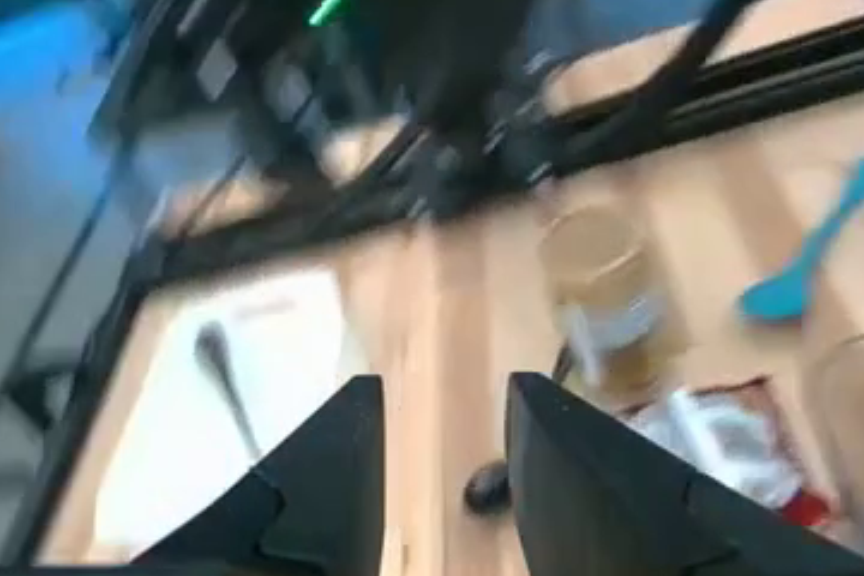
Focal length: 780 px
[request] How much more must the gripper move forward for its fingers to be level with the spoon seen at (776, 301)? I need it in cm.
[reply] 34.6
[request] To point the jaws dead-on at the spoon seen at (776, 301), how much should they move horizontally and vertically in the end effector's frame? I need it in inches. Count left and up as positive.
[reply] [-9.0, -4.8]
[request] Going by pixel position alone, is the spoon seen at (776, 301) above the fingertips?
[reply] yes
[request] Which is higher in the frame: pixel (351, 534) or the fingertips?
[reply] the fingertips
